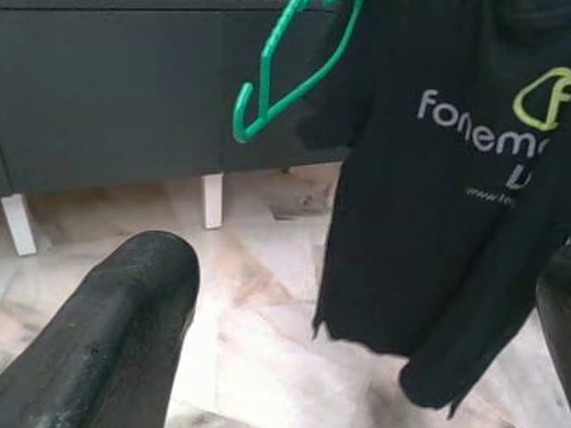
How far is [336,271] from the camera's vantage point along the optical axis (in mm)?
796

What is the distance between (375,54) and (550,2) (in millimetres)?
174

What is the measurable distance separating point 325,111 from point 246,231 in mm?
696

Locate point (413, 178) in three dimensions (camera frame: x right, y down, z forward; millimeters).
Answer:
(148, -40, 635)

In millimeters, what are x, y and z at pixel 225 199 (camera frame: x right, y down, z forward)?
(-141, -34, 1393)

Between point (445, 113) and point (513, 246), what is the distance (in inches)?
6.41

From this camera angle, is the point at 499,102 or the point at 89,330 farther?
the point at 499,102

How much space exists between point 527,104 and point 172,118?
2.140ft

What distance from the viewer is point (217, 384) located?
0.97 m

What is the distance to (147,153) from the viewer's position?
3.407ft

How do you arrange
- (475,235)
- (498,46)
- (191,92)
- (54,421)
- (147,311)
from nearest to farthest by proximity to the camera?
(54,421) < (147,311) < (498,46) < (475,235) < (191,92)

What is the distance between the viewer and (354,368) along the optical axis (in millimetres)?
1005

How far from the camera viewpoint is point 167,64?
0.95 metres

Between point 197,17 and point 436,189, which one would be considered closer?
point 436,189

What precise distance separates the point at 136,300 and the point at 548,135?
0.53 meters

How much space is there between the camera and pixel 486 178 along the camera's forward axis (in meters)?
0.58

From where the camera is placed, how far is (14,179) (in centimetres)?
99.6

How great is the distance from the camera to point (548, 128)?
518 mm

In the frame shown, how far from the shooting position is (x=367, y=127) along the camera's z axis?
2.082 ft

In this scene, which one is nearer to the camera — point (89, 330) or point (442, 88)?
point (89, 330)

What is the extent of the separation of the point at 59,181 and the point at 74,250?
26.0cm

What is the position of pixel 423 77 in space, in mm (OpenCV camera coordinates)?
(142, -140, 572)

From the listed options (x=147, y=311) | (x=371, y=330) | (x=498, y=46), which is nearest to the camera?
(x=147, y=311)
